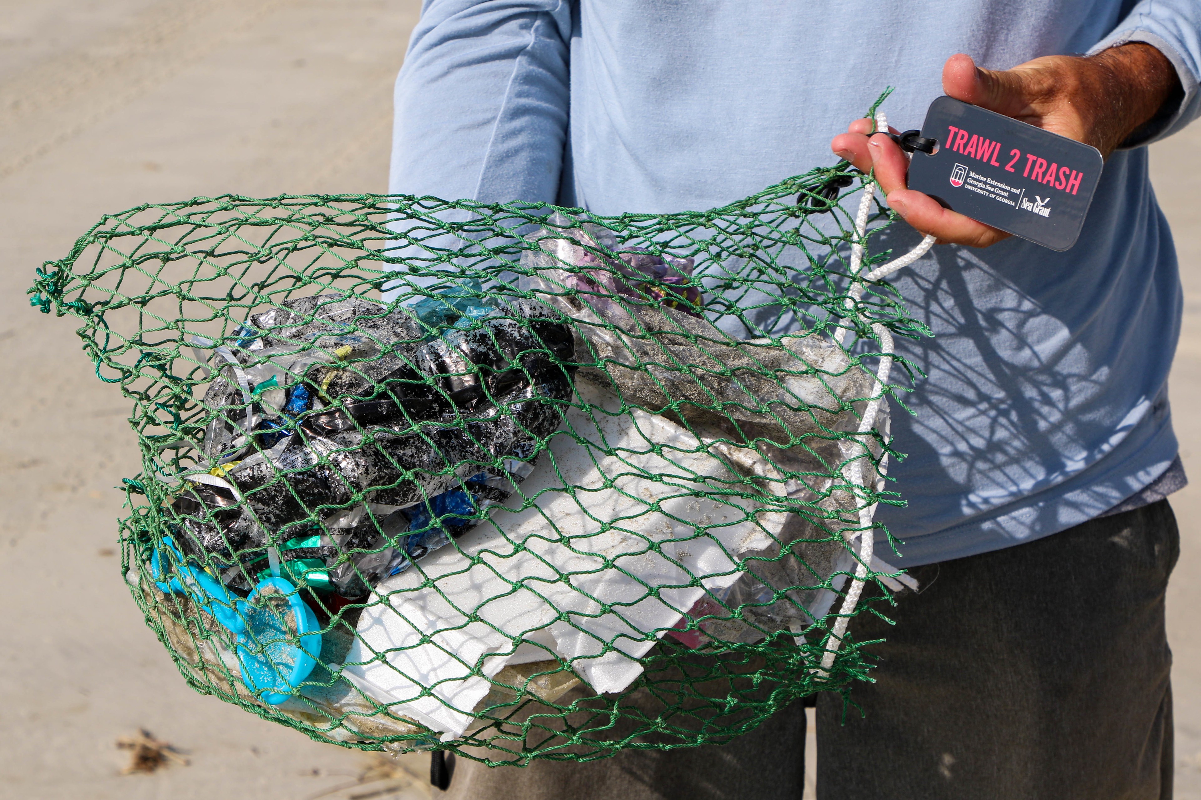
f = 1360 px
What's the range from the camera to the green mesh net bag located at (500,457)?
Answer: 653 millimetres
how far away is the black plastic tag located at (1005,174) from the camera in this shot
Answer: 669 millimetres
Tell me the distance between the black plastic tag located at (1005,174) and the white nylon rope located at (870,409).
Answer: 135 millimetres
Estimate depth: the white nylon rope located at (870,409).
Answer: 658 millimetres
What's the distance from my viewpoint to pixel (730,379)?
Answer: 675 millimetres
